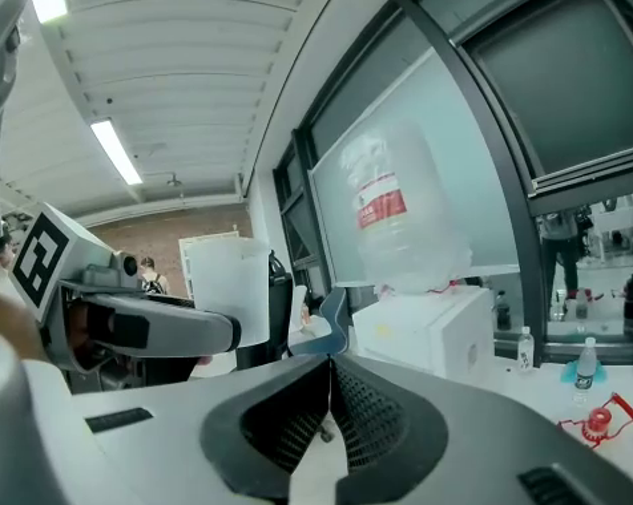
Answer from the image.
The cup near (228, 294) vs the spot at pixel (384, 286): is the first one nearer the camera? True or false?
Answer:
true
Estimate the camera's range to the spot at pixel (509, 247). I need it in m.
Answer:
0.668 metres
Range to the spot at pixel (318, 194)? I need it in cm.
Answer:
215.1 centimetres
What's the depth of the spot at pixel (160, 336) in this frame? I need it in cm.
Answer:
9.6 centimetres
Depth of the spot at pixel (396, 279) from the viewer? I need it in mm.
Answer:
485 millimetres
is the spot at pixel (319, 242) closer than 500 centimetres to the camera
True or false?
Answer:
true
